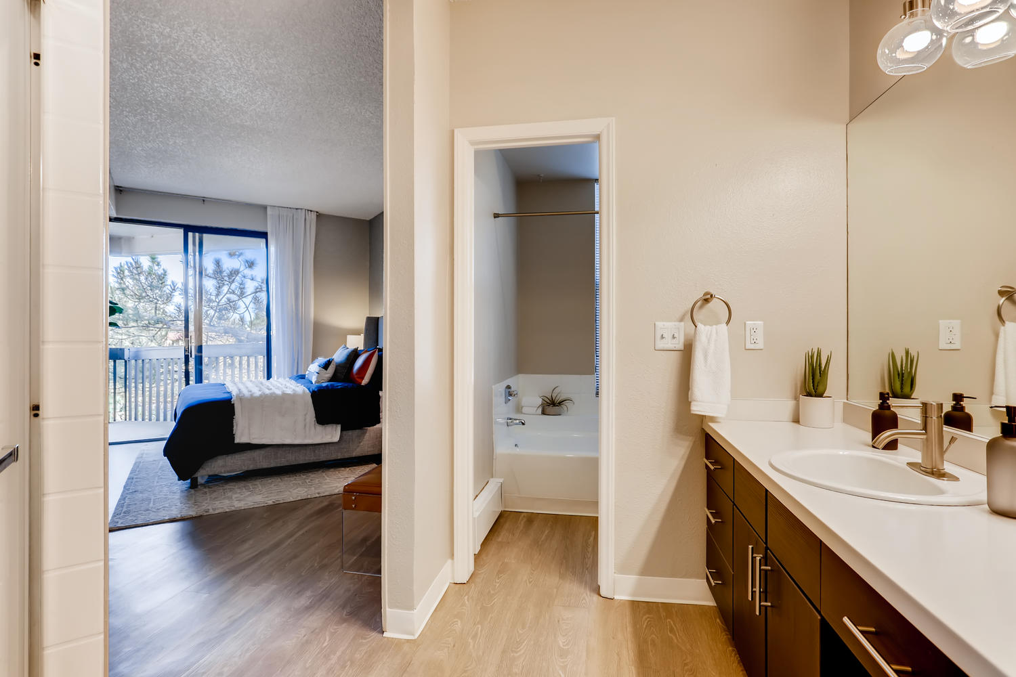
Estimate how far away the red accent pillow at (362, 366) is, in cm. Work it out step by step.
Edge pixels: (374, 347), (358, 384)
True span ≈ 35.7 cm
Span in the image = √((374 − 358)² + (384 − 347)²) = 40 px
Focal length ≈ 490 px
Distance = focal length × true span ÷ span in the image = 490 × 35.7 ÷ 40 = 437.3 cm
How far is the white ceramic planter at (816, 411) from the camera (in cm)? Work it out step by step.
Edge pixels: (798, 411), (834, 411)
True span ≈ 13.8 cm
Span in the image = 834 − 798 = 36 px
Distance = focal length × true span ÷ span in the image = 490 × 13.8 ÷ 36 = 187.8 cm
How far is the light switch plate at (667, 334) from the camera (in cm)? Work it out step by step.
Edge pixels: (654, 336), (684, 336)
True span ≈ 12.8 cm
Span in the image = 684 − 654 = 30 px
Distance = focal length × true span ÷ span in the image = 490 × 12.8 ÷ 30 = 209.1 cm
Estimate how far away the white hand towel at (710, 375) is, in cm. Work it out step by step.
Edge pixels: (711, 325), (709, 416)
True span ≈ 36.4 cm
Span in the image = √((711 − 709)² + (416 − 325)²) = 91 px
Distance = focal length × true span ÷ span in the image = 490 × 36.4 ÷ 91 = 196.0 cm
